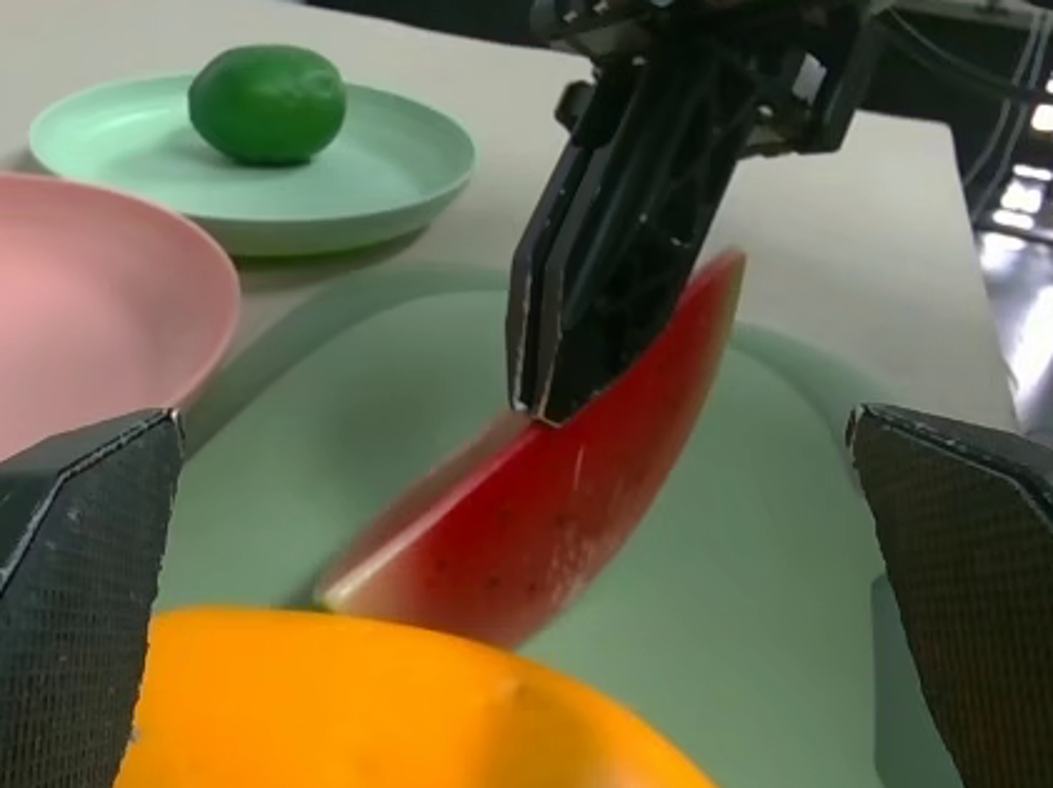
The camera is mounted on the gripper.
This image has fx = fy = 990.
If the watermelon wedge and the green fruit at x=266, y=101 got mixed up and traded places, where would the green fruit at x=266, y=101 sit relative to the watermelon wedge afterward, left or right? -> right
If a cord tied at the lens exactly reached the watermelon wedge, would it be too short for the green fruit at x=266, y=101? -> yes
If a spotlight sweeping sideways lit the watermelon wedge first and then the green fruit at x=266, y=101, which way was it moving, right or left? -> left
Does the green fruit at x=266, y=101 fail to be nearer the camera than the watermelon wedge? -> yes
